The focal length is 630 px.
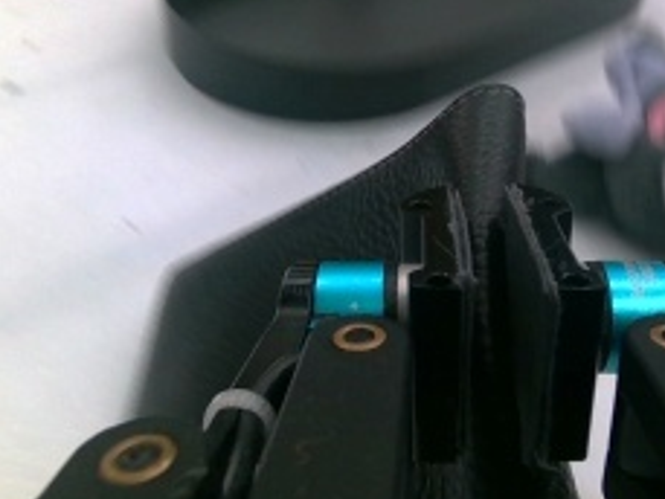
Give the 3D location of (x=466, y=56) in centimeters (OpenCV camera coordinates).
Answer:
(5.7, -8.3, 26.3)

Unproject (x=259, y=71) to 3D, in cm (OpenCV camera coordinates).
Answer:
(-2.7, -6.9, 25.0)

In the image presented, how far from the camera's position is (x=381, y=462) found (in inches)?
2.18

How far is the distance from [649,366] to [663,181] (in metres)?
0.154

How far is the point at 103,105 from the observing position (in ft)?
0.893

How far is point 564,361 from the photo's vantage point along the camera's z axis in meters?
0.078

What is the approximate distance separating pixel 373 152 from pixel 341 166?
0.016m

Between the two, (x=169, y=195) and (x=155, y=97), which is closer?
(x=169, y=195)

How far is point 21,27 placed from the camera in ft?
1.026

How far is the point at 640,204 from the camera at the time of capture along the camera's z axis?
0.666 ft

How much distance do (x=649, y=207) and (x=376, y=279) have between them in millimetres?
153

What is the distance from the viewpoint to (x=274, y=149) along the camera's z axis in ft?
0.838

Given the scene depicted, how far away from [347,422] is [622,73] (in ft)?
0.668

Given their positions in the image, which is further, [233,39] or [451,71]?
[233,39]

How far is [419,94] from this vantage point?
0.262m

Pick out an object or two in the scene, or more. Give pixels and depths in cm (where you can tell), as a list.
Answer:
- tray [245, 62]: 25.0 cm
- wallet [477, 149]

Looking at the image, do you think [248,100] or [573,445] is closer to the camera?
[573,445]

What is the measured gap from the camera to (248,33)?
1.032 ft
